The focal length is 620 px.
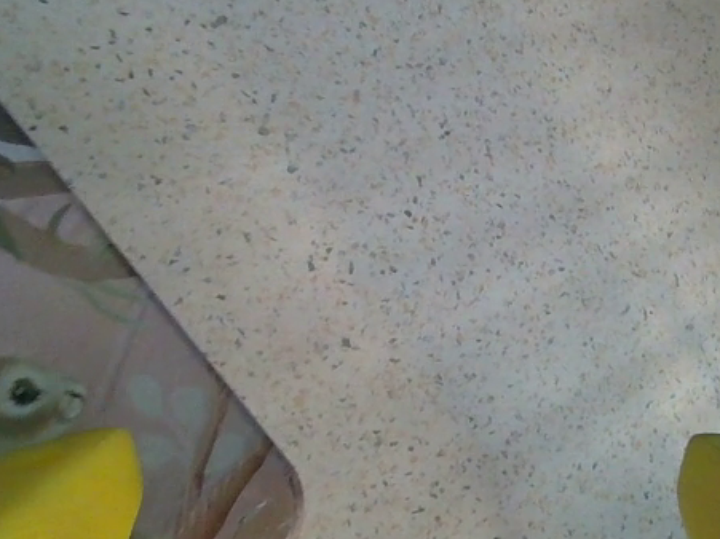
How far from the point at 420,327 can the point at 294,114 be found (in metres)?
0.10

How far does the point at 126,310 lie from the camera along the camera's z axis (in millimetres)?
203

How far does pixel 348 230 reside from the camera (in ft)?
0.79

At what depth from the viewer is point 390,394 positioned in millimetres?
238

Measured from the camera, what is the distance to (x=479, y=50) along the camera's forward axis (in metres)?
0.28

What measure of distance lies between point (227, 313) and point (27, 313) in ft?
0.19

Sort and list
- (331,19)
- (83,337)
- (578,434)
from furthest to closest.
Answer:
(578,434) > (331,19) > (83,337)

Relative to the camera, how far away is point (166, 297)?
8.20 inches

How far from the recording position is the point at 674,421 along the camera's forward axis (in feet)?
0.99

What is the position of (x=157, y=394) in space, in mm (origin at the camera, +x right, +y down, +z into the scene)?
(-64, 39, 203)

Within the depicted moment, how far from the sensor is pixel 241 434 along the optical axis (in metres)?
0.21

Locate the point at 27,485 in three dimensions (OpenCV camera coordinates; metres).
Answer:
(-0.039, 0.025, 0.076)

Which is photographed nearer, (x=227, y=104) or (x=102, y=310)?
(x=102, y=310)

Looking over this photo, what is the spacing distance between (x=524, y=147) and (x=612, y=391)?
4.78 inches

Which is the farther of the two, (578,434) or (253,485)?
(578,434)

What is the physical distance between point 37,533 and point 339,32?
0.22 metres

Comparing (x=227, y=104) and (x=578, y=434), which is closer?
(x=227, y=104)

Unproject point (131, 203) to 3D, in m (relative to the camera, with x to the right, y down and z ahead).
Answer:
(-0.075, -0.022, 0.208)

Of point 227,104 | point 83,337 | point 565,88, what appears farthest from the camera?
point 565,88

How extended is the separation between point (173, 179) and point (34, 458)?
143mm

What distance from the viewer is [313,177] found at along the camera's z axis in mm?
237

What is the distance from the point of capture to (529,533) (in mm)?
255

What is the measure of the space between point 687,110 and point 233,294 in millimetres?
285
